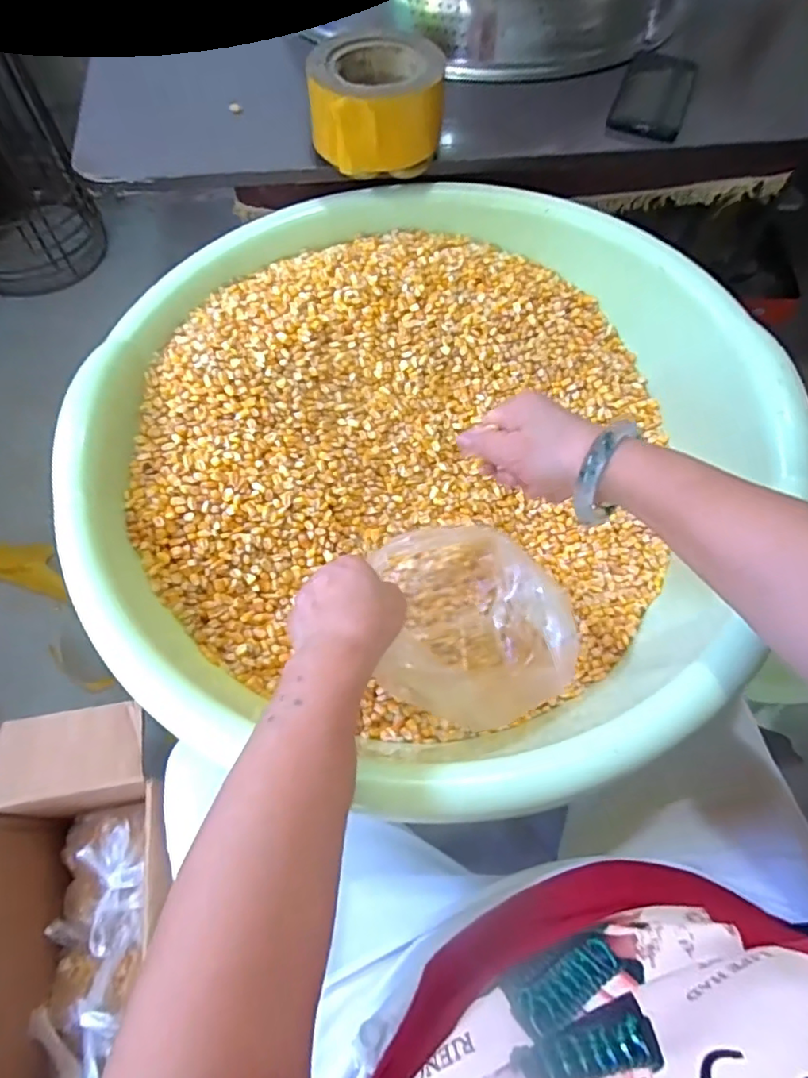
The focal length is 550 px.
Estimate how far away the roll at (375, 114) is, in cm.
52.4
